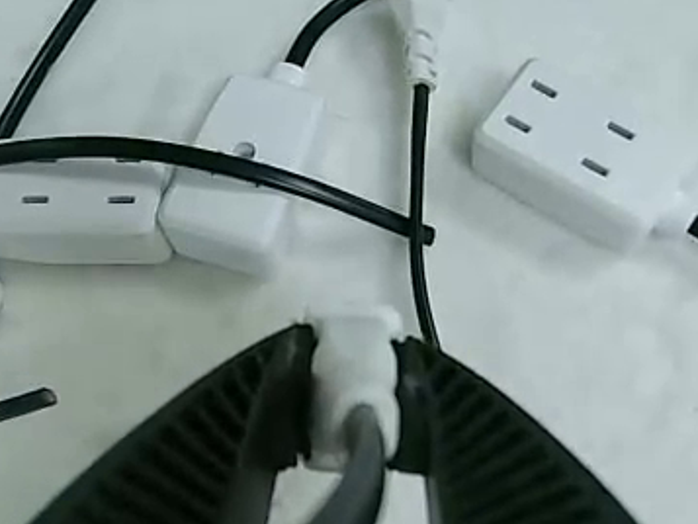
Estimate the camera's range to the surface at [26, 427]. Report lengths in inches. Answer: The camera is 8.7in from the surface at [26, 427].
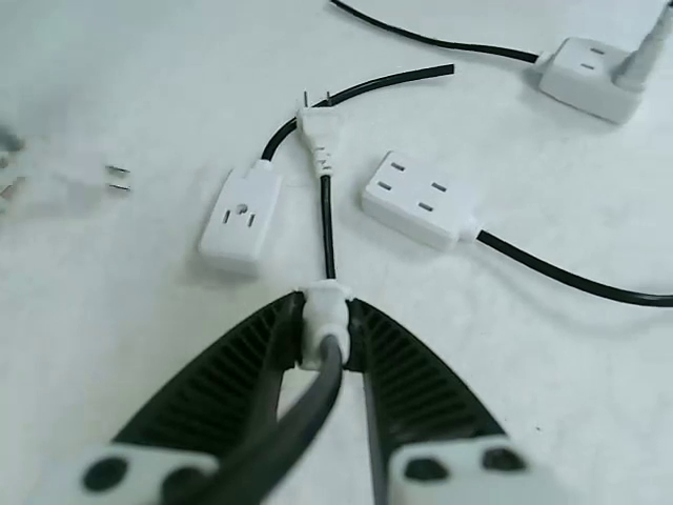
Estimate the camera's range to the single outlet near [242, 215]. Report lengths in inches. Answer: The camera is 8.7in from the single outlet near [242, 215].
